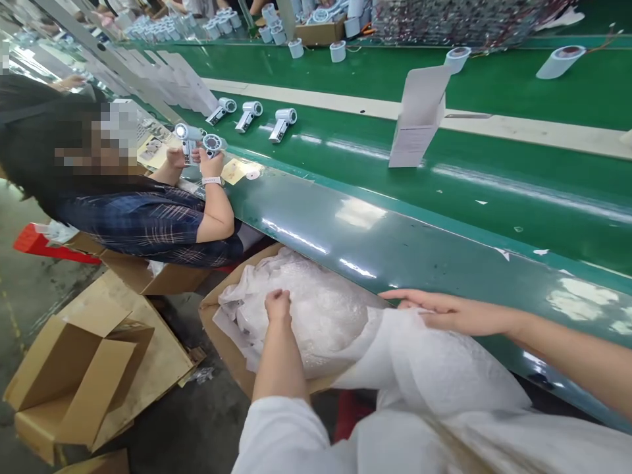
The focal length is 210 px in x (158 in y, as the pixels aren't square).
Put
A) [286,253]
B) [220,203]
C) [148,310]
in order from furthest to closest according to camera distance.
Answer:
[148,310], [286,253], [220,203]

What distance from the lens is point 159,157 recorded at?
0.88m

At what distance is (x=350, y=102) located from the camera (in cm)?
73.8

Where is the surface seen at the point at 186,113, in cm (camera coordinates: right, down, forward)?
(-62.4, -78.9, 92.8)

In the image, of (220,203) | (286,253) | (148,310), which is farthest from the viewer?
(148,310)

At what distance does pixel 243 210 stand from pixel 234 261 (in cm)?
32.7

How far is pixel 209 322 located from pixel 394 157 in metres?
0.86

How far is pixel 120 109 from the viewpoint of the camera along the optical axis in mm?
774

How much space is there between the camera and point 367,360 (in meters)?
0.31

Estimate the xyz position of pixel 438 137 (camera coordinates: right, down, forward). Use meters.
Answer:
(0.328, -0.358, 0.618)

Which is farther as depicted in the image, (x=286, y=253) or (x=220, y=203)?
(x=286, y=253)

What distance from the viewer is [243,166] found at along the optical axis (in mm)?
719

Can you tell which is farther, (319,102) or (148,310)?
(148,310)

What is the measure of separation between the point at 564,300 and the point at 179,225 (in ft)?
2.78

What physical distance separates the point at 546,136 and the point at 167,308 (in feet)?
7.10

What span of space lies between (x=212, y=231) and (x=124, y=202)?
0.22m

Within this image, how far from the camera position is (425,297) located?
1.064 feet

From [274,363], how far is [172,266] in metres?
1.08

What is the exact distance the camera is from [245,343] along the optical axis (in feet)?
2.31

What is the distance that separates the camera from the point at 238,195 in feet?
2.36

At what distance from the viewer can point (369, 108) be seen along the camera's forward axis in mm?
699

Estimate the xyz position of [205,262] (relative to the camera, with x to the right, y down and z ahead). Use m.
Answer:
(-0.431, 0.132, 0.755)
